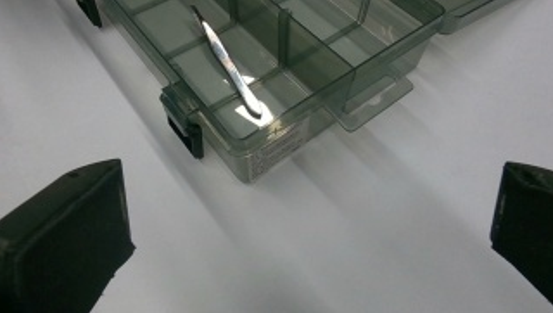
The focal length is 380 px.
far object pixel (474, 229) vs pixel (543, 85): pixel (543, 85)
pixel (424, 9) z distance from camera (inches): 7.6
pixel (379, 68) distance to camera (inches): 6.7
